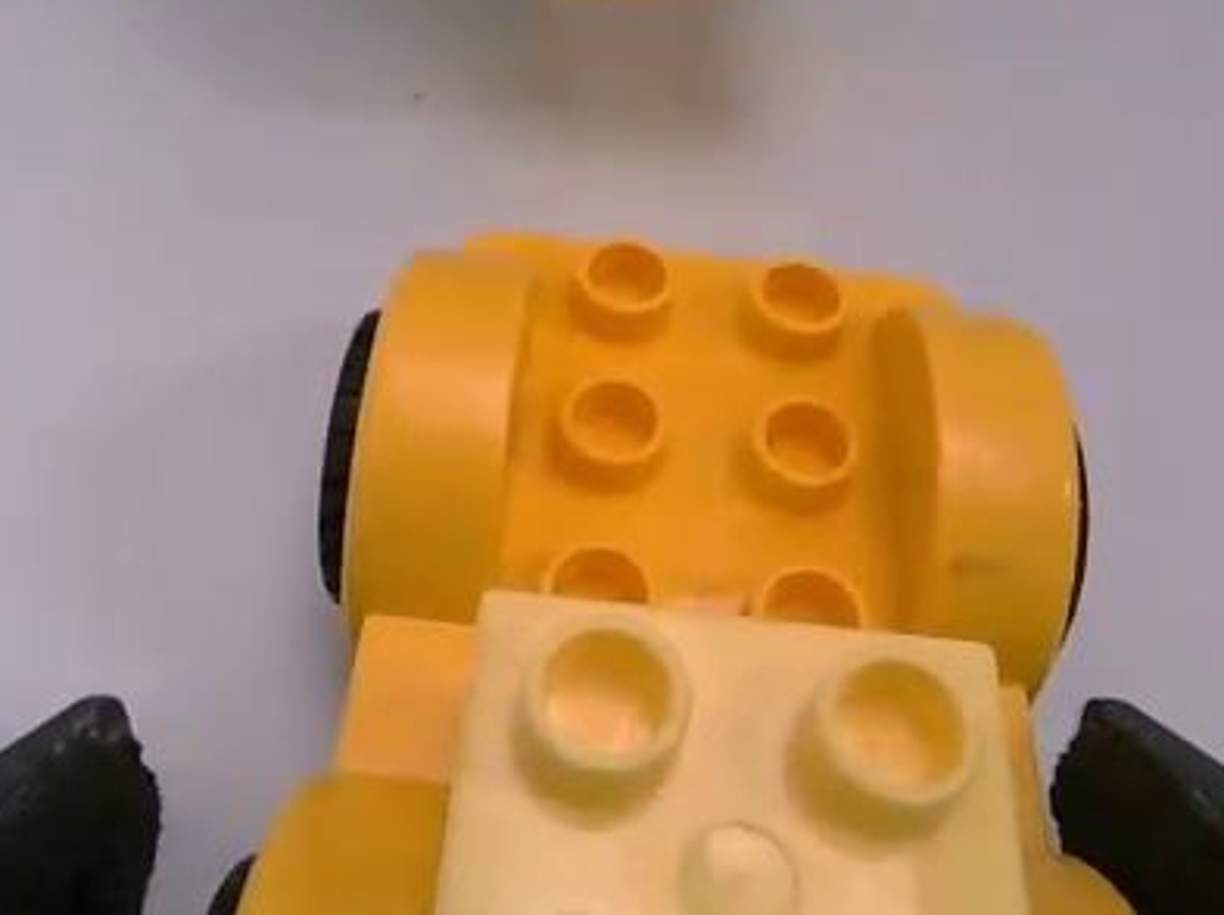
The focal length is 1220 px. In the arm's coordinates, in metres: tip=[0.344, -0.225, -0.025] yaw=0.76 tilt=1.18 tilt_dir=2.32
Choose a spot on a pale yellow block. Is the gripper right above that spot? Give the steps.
Pale yellow block: pixel (736, 860)
Where the gripper would land: (596, 770)
Error right in the picture ≈ 0.007 m
Error up in the picture ≈ -0.016 m
Picture right, in the arm's axes = (cos(yaw), sin(yaw)) = (cos(0.76), sin(0.76)) = (0.725, 0.689)
Picture up, in the arm's axes = (-sin(yaw), cos(yaw)) = (-0.689, 0.725)
Move = error right · picture right + error up · picture up = 0.007 · (0.725, 0.689) + (-0.016) · (-0.689, 0.725) = (0.016, -0.007) m
Target = tip + move = (0.344, -0.225) + (0.016, -0.007) = (0.360, -0.232) m
Distance to move = √(0.016² + (-0.007)²) = 0.017 m
Lined up (within 0.02 m)? 0.017 < 0.02, so yes
